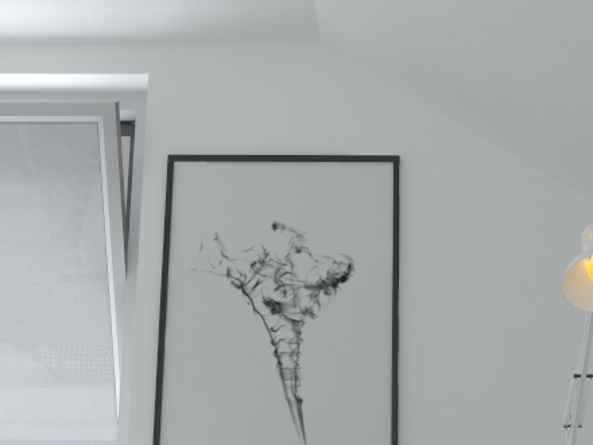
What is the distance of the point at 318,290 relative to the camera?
3.61m

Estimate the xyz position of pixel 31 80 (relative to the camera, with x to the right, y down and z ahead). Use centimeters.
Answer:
(-85, -45, 395)

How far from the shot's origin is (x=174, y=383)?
11.7 feet

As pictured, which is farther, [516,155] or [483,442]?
[516,155]

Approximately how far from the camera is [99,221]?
3.82 metres

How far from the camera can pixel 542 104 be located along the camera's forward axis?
3.27 meters

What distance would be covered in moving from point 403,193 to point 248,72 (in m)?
0.64

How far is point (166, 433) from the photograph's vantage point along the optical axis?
11.5ft

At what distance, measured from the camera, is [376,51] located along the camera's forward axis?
364cm

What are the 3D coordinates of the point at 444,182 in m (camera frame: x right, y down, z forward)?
(0.46, -0.12, 3.69)

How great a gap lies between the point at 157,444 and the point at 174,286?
48 centimetres

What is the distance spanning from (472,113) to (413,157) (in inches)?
9.3

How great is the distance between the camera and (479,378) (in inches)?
138

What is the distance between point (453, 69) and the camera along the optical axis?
3419 mm

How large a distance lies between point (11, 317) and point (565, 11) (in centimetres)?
207

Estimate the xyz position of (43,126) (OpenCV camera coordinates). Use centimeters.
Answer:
(-78, -29, 377)

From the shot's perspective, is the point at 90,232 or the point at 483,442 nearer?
the point at 483,442

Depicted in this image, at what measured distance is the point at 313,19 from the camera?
3705 mm

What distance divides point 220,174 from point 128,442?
87 centimetres

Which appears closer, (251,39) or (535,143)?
(535,143)

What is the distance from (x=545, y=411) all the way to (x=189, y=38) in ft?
5.27
